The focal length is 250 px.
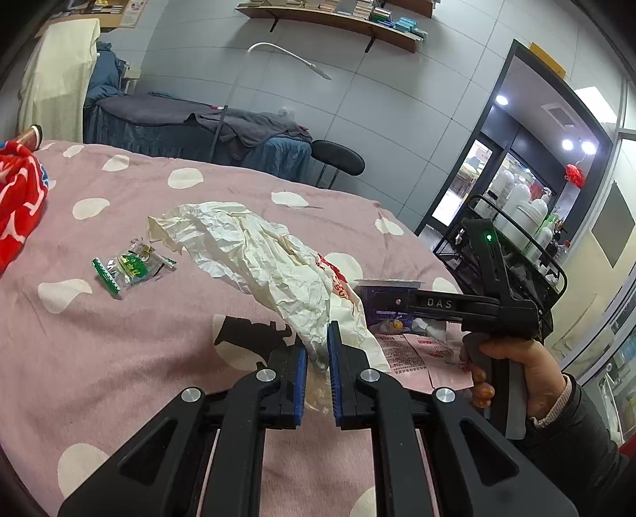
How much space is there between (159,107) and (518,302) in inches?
64.66

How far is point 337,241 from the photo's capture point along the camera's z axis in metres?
0.364

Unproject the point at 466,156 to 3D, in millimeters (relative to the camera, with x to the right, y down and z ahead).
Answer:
(812, -612, 1071)

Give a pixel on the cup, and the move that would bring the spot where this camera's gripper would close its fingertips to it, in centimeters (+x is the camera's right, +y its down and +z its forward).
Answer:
(380, 317), offset (5.9, 1.4, 9.5)

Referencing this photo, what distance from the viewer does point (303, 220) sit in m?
0.375

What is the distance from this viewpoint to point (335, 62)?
1052 mm

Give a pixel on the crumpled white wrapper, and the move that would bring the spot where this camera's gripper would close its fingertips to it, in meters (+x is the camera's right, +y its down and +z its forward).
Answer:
[258,258], offset (-0.029, -0.039, -0.016)

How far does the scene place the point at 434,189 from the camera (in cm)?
122.5

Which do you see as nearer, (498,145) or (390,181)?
(390,181)

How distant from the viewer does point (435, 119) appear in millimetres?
1042

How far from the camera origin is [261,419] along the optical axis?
0.061 metres

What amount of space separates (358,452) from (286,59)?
1754 mm

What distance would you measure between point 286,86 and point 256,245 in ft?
5.144

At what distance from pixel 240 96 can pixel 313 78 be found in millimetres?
537

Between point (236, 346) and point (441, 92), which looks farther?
point (441, 92)

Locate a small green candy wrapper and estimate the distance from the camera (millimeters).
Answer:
(130, 269), 196 millimeters

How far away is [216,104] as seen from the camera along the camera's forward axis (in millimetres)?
1381

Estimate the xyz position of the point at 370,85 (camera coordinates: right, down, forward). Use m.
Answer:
(0.288, -1.014, 1.070)

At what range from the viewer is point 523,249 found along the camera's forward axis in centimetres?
62.6

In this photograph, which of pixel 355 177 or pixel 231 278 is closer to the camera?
pixel 231 278
